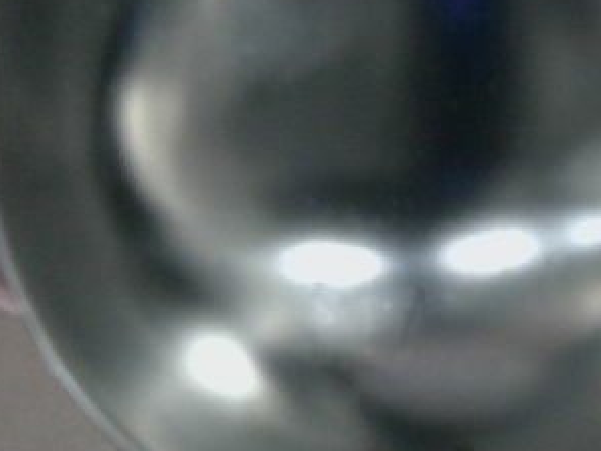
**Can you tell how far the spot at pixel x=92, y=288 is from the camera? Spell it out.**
twelve centimetres

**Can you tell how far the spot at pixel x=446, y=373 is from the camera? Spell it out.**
twelve centimetres

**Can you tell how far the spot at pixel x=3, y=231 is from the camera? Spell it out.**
eleven centimetres

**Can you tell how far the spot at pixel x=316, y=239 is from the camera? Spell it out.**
twelve centimetres

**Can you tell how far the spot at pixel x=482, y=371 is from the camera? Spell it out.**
twelve centimetres

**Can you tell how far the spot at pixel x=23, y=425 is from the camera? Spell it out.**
twenty-seven centimetres

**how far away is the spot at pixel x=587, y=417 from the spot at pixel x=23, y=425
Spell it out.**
nineteen centimetres

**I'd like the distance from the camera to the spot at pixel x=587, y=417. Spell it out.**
twelve centimetres

